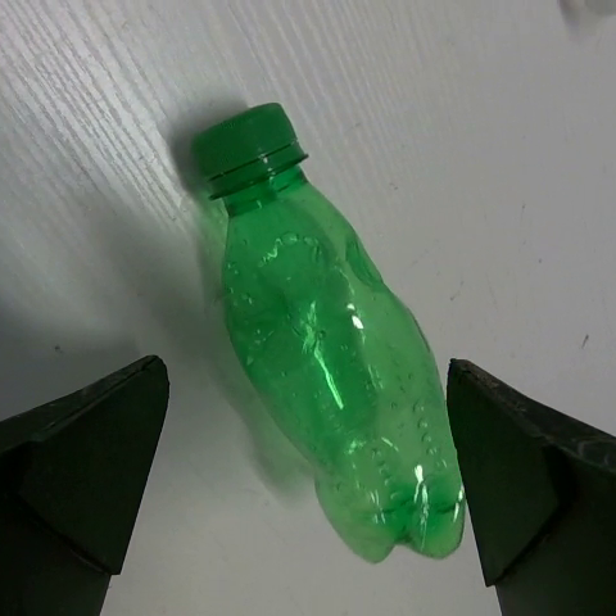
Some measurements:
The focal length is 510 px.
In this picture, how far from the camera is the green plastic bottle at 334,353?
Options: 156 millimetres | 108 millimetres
156 millimetres
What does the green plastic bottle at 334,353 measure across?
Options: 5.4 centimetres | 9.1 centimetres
5.4 centimetres
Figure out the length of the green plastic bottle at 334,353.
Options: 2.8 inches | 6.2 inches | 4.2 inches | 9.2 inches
6.2 inches
